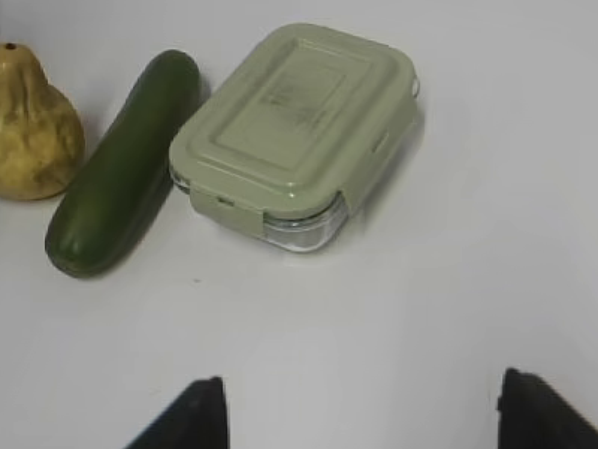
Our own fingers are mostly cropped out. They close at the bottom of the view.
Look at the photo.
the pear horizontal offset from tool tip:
18.4 centimeters to the left
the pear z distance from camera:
41.2 centimeters
